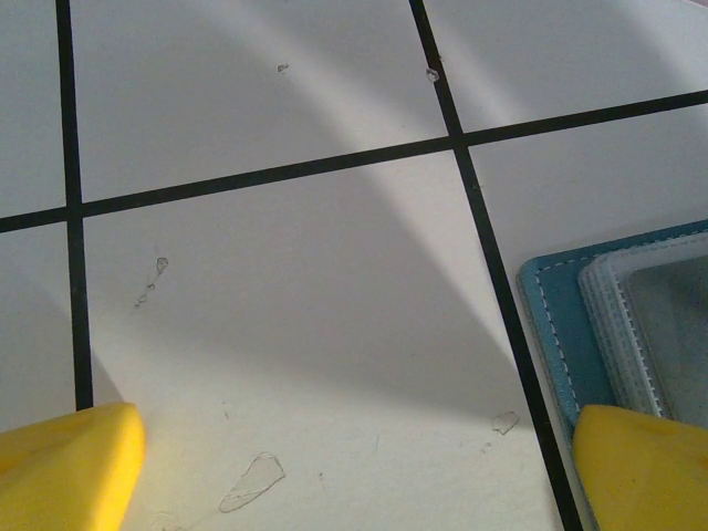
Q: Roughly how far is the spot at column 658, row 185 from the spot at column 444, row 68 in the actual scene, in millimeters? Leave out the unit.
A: 64
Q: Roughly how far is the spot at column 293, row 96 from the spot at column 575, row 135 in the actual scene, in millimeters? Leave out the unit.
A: 76
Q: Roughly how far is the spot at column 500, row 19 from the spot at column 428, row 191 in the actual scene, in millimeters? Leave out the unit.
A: 59
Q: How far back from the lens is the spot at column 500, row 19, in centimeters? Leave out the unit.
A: 12.5
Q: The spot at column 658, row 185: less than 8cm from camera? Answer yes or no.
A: no
